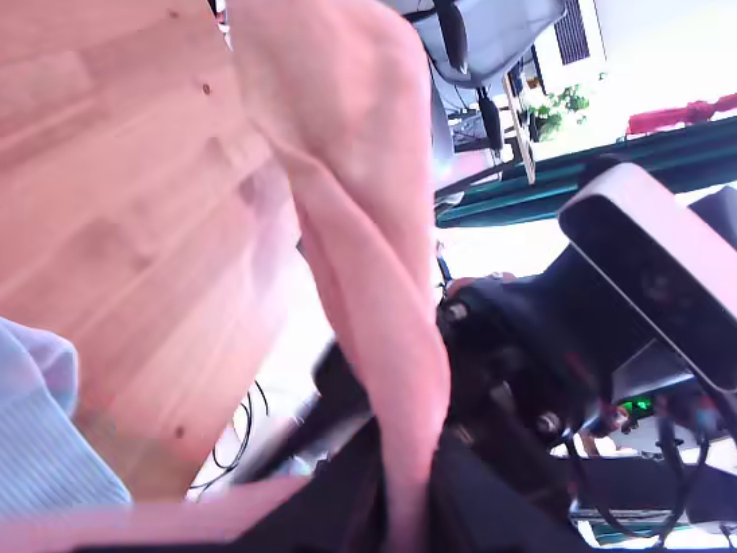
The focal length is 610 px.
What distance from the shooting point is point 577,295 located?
0.690 ft

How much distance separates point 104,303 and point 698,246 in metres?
0.33

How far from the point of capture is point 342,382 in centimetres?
18.6

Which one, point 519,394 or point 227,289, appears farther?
point 227,289

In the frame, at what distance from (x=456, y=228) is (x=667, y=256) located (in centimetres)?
366.6

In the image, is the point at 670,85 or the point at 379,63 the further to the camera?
the point at 670,85

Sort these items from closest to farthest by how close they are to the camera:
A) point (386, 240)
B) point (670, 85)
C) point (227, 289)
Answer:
point (386, 240), point (227, 289), point (670, 85)

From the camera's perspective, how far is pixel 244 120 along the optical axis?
0.58 metres

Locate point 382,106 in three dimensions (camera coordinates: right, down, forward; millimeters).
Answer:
(3, -32, 117)

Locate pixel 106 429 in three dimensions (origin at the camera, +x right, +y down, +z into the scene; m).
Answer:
(-0.154, 0.091, 0.362)

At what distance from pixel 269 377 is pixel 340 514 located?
1.484 ft

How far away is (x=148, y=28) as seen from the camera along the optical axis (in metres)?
0.48

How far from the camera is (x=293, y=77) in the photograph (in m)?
0.12

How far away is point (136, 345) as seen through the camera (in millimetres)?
397

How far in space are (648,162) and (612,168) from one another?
3.46 metres

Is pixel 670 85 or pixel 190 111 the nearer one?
pixel 190 111

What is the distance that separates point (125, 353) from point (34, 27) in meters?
0.20

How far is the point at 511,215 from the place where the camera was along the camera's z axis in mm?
3663

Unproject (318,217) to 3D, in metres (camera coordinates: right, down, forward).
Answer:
(-0.009, -0.011, 0.111)

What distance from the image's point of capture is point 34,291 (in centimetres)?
33.9

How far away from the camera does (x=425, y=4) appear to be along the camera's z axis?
3.12m

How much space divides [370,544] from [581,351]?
0.445ft

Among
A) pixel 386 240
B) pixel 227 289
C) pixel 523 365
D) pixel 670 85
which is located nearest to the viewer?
pixel 386 240
